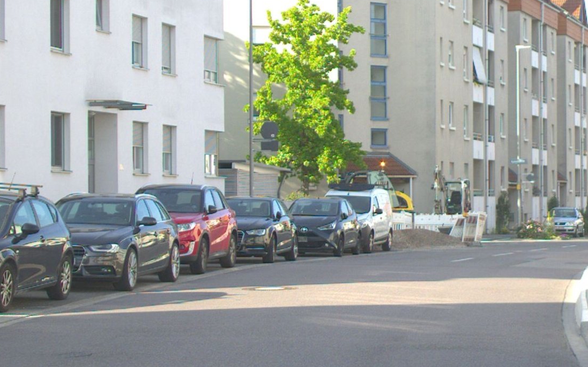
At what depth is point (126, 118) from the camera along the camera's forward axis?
46.3 meters

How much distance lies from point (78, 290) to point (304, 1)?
173ft

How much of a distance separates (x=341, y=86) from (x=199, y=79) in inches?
839

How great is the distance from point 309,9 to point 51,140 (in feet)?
107

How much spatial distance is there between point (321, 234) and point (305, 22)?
29365 mm

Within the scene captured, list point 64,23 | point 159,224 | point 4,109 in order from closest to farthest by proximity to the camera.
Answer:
point 159,224 → point 4,109 → point 64,23

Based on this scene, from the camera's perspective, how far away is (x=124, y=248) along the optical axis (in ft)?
88.4

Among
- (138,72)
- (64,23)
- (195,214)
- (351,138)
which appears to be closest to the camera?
(195,214)

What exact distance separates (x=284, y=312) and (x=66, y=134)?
2106 cm

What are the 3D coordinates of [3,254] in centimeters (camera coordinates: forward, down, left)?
(2215, 85, 350)

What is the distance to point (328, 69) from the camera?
7396 cm

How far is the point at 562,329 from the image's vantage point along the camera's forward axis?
1961 centimetres

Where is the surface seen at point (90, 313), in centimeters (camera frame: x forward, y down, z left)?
(2191, 154, 243)

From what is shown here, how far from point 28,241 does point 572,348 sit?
26.2ft

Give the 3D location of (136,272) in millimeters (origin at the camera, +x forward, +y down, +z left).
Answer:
(27216, 1307, 2333)

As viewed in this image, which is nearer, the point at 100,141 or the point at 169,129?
the point at 100,141

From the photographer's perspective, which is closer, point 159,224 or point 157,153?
point 159,224

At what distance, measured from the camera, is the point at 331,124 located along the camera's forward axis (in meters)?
71.0

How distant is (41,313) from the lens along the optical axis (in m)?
22.0

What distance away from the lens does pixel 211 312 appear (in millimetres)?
21752

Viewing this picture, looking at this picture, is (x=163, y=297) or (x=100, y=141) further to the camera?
(x=100, y=141)

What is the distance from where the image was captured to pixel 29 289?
897 inches

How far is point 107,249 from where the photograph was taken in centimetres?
2684
